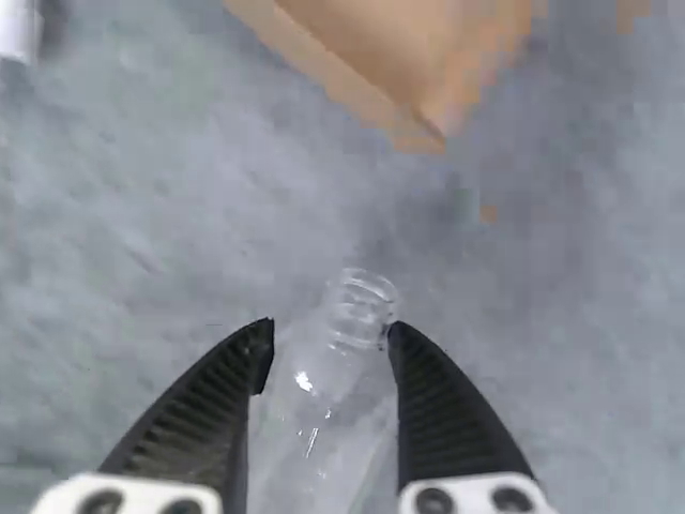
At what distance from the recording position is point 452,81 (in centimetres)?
17.8

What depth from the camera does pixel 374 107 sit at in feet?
0.576

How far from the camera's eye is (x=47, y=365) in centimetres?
18.0

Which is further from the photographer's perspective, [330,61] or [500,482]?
[330,61]

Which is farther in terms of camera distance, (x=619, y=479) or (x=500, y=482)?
(x=619, y=479)

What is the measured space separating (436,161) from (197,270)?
99 mm

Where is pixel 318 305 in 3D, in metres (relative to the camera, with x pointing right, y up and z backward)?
(-0.013, -0.019, -0.187)

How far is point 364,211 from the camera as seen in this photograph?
18.4 centimetres

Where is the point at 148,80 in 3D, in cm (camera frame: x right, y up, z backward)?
(-7.0, 6.1, -16.6)

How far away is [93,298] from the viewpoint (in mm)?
178

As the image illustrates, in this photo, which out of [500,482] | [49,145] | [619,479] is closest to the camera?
[500,482]

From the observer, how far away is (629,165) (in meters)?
0.195

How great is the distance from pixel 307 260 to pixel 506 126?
3.60 inches

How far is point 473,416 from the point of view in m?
0.098

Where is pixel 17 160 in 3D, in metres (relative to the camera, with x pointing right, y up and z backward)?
(-0.115, 0.034, -0.165)

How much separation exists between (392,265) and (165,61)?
10.9 centimetres

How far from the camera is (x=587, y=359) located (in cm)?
21.3

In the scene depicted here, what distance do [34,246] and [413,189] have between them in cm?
13.9

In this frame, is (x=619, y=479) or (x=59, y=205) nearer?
(x=59, y=205)

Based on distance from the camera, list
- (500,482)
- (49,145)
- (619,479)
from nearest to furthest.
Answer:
1. (500,482)
2. (49,145)
3. (619,479)

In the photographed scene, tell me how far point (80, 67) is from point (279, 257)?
0.303 ft

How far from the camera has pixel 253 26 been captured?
0.543ft

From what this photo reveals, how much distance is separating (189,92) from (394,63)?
73 millimetres
